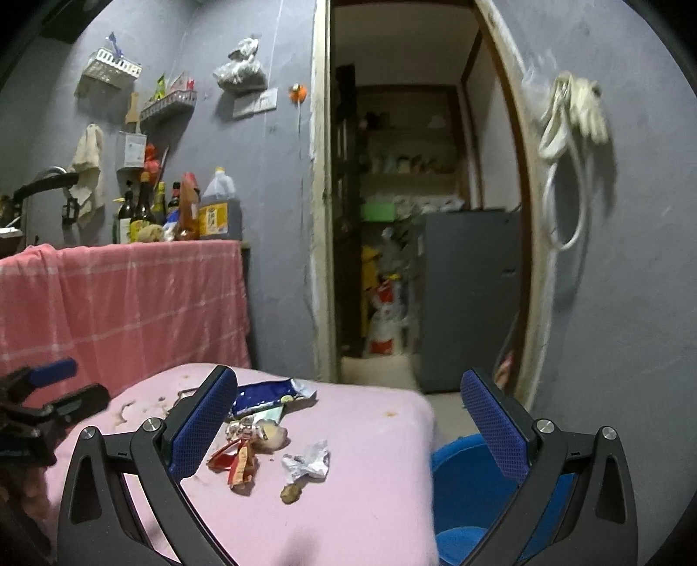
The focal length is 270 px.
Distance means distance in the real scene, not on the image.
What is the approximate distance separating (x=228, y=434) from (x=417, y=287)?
1.148 m

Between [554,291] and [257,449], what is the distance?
888 millimetres

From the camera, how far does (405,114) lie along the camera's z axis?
179.6 centimetres

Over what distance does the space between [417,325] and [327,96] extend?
108.0 centimetres

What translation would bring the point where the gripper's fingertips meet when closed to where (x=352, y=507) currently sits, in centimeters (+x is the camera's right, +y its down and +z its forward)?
(0.4, 14.6, 4.3)

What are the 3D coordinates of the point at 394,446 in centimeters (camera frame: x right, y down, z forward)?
(5.2, 16.9, 25.3)

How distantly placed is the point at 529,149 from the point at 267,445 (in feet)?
3.322

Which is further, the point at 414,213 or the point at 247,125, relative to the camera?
the point at 414,213

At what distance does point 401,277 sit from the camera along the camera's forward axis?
5.751ft

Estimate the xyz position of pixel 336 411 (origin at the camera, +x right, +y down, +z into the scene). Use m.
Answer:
(-0.012, 0.159, 0.328)

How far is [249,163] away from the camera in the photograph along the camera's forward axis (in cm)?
77.0

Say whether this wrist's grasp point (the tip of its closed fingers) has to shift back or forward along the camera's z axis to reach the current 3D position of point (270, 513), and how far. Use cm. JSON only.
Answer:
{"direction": "forward", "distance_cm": 3.0}

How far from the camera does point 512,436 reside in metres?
0.063

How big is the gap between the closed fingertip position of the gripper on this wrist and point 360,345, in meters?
1.602

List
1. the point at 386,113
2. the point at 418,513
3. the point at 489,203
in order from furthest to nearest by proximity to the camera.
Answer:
the point at 386,113
the point at 489,203
the point at 418,513

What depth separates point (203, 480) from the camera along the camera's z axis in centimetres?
17.7

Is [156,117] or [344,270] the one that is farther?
[344,270]

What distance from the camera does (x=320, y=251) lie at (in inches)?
31.36

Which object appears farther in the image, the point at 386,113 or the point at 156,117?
the point at 386,113

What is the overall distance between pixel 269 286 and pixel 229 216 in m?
0.256

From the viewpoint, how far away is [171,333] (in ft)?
1.554

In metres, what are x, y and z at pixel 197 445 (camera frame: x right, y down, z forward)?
(-0.049, 0.052, 0.068)

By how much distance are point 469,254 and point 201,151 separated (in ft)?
3.789

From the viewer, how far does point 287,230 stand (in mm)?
791

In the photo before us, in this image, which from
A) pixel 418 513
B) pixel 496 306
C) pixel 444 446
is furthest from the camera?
pixel 496 306

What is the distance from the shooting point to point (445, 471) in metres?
0.323

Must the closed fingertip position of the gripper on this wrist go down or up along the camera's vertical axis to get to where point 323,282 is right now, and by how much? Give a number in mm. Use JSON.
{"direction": "up", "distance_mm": 60}
